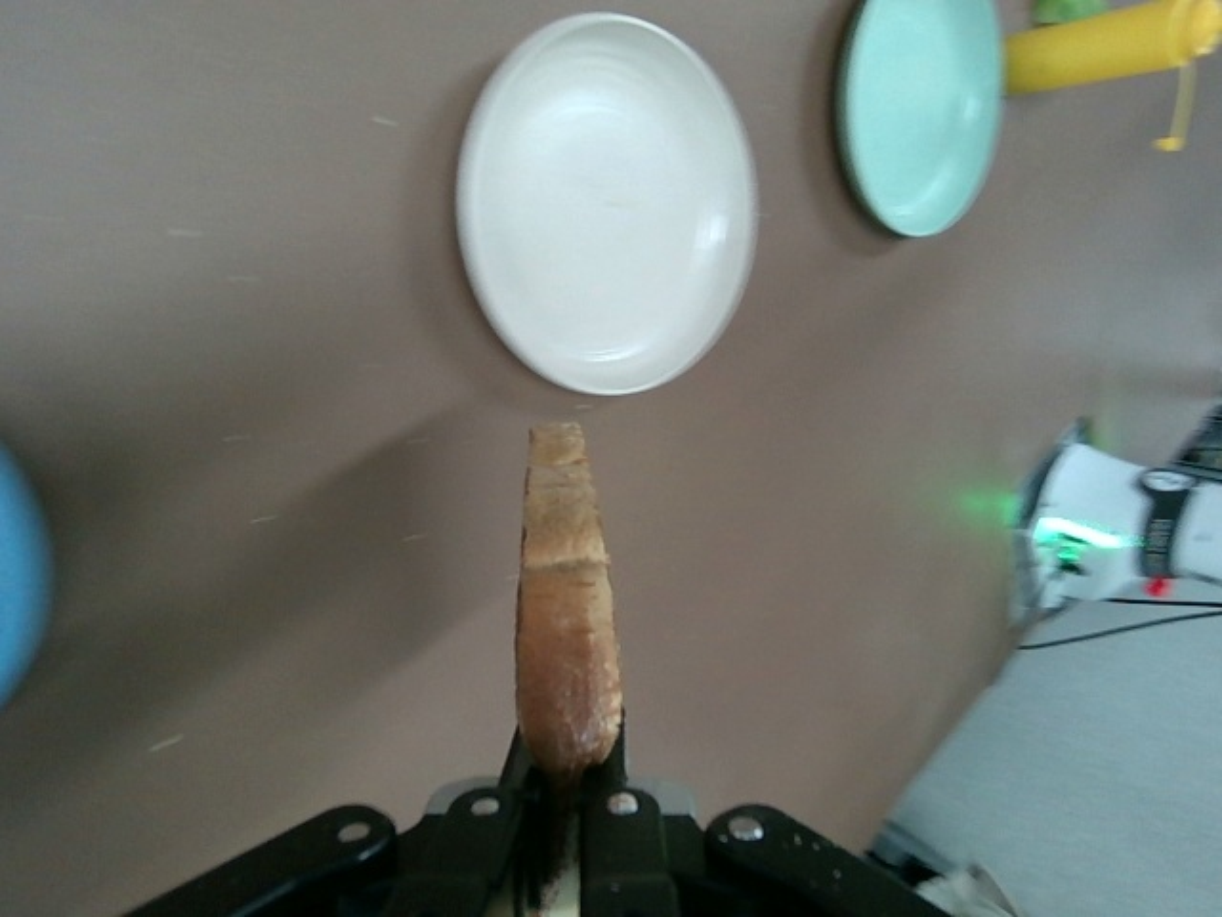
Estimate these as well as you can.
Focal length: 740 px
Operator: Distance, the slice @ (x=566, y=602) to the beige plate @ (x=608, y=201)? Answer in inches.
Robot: About 13.7 in.
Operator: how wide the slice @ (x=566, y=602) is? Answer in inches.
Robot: About 0.7 in.
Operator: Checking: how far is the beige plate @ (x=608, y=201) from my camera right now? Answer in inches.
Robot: About 16.9 in.
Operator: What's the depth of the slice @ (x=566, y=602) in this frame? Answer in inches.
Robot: About 5.2 in.
